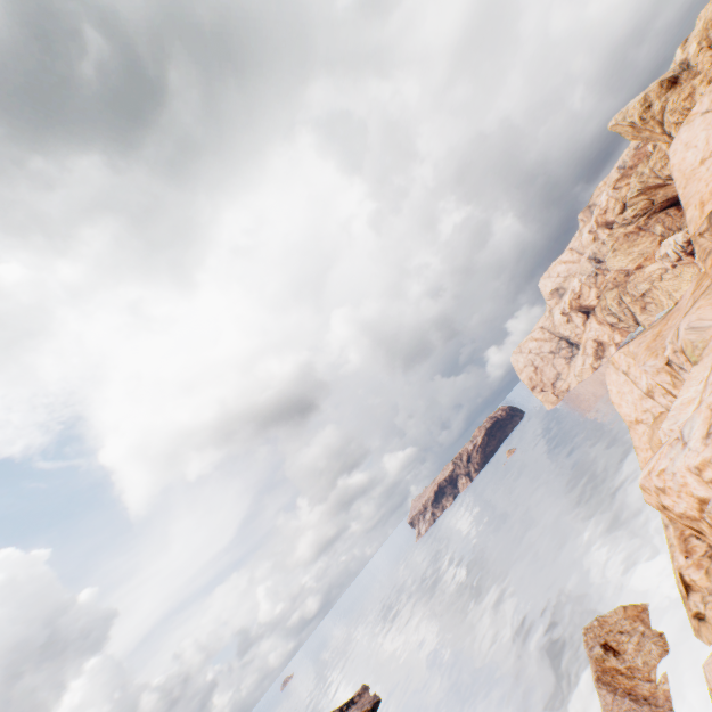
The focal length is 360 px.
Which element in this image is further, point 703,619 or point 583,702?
point 583,702

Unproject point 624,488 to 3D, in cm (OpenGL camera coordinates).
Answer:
(4446, -2179, -5973)

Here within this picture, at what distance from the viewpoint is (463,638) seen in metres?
71.3

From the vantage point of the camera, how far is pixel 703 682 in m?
28.7

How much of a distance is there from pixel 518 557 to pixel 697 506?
7597cm

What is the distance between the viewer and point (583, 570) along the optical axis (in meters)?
53.3

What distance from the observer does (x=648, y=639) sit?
35212 mm

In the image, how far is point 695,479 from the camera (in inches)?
497

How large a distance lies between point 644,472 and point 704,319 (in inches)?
510

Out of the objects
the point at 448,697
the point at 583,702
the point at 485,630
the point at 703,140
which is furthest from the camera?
the point at 485,630

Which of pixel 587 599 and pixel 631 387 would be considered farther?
pixel 587 599

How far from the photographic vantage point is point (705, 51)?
74.9 m

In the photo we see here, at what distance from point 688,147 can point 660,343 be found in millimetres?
14457

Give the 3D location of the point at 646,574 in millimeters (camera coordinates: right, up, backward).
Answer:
(33901, -25460, -42093)

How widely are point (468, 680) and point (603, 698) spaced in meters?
33.3

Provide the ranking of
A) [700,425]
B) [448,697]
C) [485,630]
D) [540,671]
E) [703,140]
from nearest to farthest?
[700,425], [703,140], [540,671], [448,697], [485,630]

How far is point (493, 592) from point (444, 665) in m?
16.3

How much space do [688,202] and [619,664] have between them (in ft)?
138

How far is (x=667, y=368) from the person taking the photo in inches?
1054

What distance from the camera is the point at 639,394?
112ft

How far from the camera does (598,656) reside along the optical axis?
3676cm

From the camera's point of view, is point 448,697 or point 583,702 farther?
point 448,697

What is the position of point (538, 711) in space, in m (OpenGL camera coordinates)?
(20.88, -40.55, -41.27)
